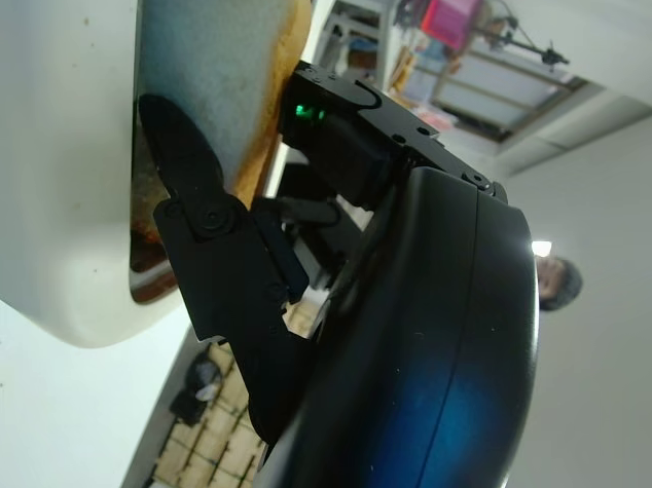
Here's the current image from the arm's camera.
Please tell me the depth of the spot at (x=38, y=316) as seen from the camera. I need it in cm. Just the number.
8.6
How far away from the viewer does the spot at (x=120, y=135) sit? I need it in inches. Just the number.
2.9
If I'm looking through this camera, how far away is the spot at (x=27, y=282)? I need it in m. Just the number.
0.079
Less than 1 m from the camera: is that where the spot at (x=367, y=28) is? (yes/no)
No.
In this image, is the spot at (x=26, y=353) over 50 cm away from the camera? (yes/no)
No.
